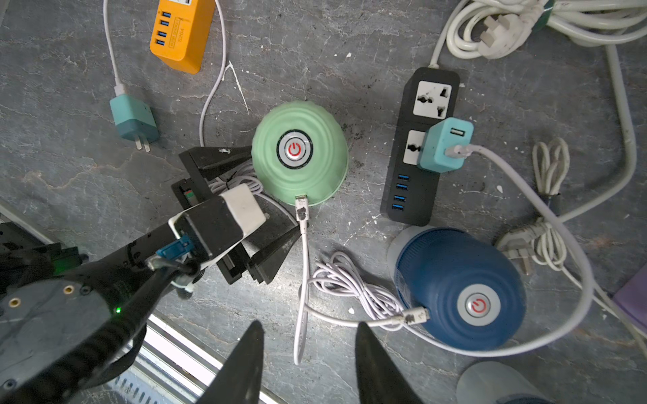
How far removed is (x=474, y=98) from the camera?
267mm

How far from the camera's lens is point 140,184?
316mm

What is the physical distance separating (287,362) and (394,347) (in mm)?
142

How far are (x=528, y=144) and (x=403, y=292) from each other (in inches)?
8.89

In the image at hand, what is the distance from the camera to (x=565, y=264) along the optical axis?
265 millimetres

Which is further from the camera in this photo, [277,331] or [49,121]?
[49,121]

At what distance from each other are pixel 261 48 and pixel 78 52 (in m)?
0.267

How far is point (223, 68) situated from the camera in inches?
11.62

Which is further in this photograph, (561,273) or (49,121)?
(49,121)

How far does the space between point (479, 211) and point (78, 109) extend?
55.1 centimetres

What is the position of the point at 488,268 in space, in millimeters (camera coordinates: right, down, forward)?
(132, 46, 168)

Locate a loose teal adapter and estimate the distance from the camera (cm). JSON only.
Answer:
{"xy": [132, 121], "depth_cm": 27.5}

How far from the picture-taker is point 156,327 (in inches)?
12.71

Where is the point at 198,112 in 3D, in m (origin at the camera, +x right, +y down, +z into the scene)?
(-0.151, -0.112, 0.303)

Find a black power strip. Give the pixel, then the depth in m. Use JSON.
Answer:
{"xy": [420, 203], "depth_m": 0.249}

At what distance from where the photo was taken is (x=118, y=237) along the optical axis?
323mm

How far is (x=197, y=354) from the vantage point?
1.043ft

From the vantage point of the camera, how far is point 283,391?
307 mm

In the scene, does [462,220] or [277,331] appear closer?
[462,220]

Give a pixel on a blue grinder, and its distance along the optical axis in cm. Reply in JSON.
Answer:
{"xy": [455, 279], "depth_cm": 17.0}
